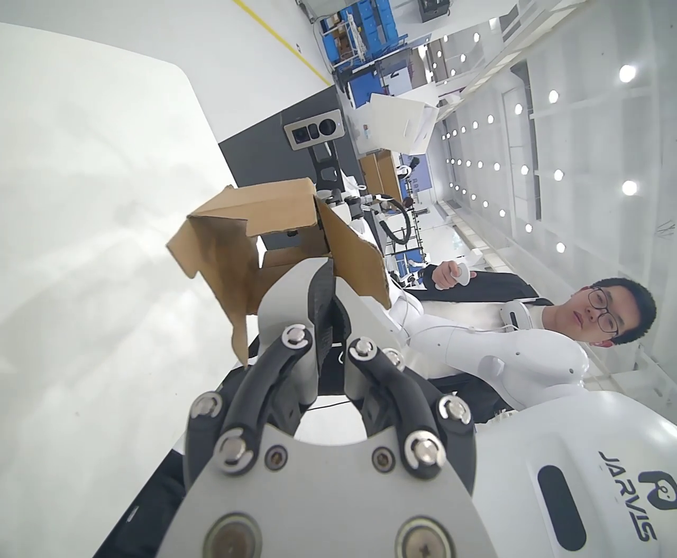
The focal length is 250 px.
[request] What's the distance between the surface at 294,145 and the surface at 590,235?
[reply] about 579.7 cm
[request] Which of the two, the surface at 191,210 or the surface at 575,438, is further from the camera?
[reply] the surface at 191,210
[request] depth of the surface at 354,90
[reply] about 565.5 cm
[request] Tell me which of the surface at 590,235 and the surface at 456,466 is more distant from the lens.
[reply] the surface at 590,235
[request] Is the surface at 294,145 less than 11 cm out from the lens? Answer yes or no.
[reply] no
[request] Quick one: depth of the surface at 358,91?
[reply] about 566.2 cm
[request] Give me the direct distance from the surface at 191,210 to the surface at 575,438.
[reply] about 64.3 cm
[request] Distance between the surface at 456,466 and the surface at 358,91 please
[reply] about 717.7 cm
